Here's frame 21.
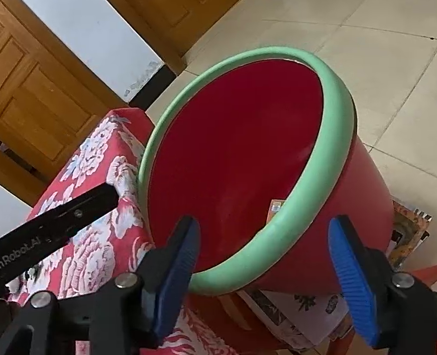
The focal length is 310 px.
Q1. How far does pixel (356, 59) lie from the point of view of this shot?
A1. About 38.6 inches from the camera.

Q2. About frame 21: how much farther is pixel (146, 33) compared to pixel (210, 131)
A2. That's about 53.3 inches.

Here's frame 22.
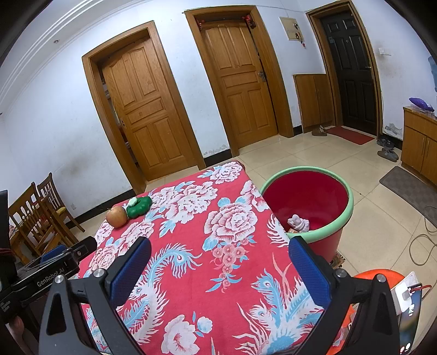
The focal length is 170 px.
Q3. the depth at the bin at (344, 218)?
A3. Approximately 9.9 inches.

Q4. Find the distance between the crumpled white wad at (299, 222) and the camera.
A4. The depth is 19.6 inches.

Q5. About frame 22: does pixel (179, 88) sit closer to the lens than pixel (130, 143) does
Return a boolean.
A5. true

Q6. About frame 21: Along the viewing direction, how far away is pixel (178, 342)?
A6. Maybe 6.6 inches.

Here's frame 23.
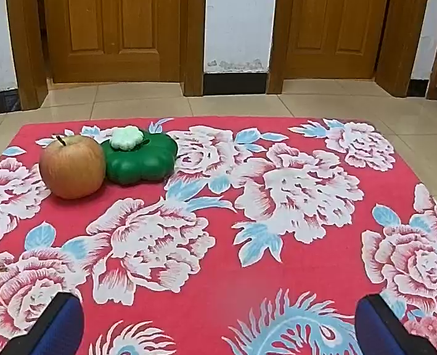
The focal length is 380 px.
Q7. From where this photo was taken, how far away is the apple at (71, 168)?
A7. Somewhere near 13.9 inches.

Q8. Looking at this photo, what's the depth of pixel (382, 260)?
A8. It's 12.9 inches away.

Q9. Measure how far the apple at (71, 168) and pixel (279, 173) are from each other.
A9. 9.1 inches or so.

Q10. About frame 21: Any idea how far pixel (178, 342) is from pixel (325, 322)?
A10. Close to 10.6 inches.

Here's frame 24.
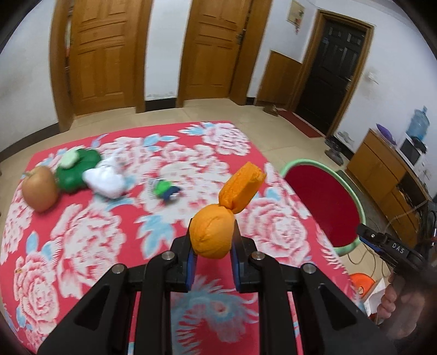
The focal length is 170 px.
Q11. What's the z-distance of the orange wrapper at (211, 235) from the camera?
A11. Depth: 2.9 inches.

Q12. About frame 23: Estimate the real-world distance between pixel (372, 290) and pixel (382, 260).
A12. Close to 1.6 inches.

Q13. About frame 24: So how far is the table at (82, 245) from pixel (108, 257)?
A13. About 1.7 inches.

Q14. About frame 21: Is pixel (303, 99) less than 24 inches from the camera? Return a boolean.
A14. true

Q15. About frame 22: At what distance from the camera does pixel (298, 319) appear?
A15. Pixel (298, 319) sits about 5.7 inches away.

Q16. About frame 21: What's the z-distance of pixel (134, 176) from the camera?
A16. I'd say 13.5 inches.

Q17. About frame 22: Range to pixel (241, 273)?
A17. I'd say 9.3 inches.

